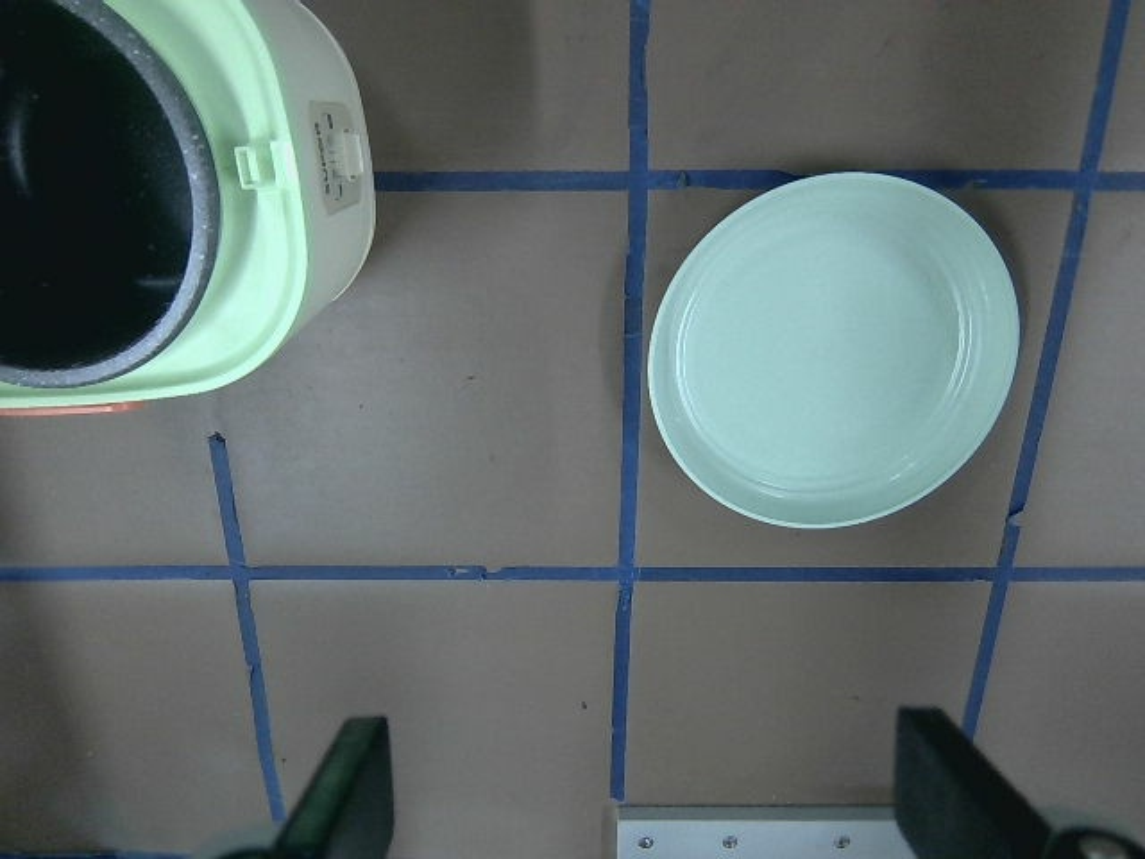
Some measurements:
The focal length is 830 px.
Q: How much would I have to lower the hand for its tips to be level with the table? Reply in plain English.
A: The drop is 32.9 centimetres.
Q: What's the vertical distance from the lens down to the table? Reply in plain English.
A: It's 45.7 centimetres up.
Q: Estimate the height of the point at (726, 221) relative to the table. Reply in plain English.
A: It's 2.1 centimetres up.
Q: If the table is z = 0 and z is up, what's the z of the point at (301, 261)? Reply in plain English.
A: Its height is 16.1 centimetres.
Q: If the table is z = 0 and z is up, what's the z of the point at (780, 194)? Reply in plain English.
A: Its height is 2.0 centimetres.
